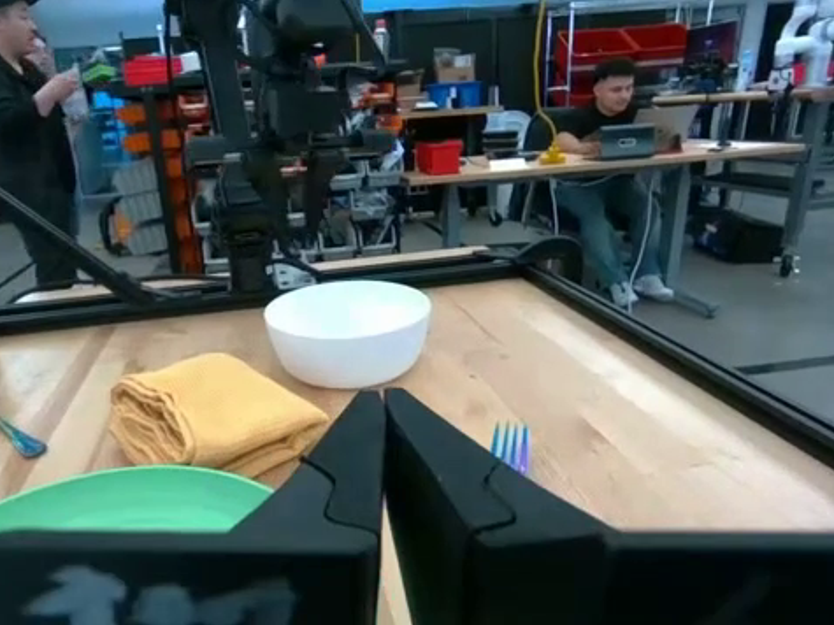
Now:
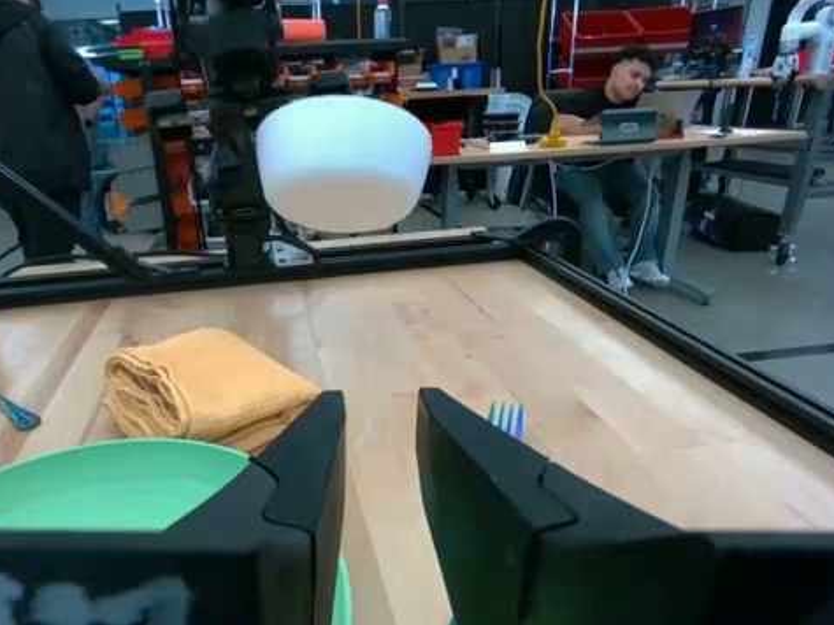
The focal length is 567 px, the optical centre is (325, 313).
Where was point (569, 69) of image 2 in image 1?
[566, 86]
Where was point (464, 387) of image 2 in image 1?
[467, 407]
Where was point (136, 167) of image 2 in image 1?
[139, 191]
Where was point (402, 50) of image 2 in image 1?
[401, 71]
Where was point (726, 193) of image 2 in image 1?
[726, 206]
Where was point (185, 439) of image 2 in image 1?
[190, 466]
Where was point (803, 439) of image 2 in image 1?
[809, 457]
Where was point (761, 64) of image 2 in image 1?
[756, 78]
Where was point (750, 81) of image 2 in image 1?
[747, 95]
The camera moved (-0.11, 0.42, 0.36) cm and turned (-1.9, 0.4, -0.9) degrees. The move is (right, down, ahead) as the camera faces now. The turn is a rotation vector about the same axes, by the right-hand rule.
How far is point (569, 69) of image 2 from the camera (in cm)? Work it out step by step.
Match in image 1: (566, 86)
Lens distortion: small
Without the rotation = (566, 86) rotated by (1.9, -0.4, 0.9) degrees = (568, 68)
Shift in x = 568 - 569 = -1 px, too small to triangulate
Estimated depth ≈ 361.2 cm
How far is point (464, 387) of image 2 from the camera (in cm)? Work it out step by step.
Match in image 1: (467, 407)
Lens distortion: small
Without the rotation = (467, 407) rotated by (1.9, -0.4, 0.9) degrees = (461, 390)
Shift in x = 461 - 464 = -3 px, too small to triangulate
Estimated depth ≈ 46.0 cm
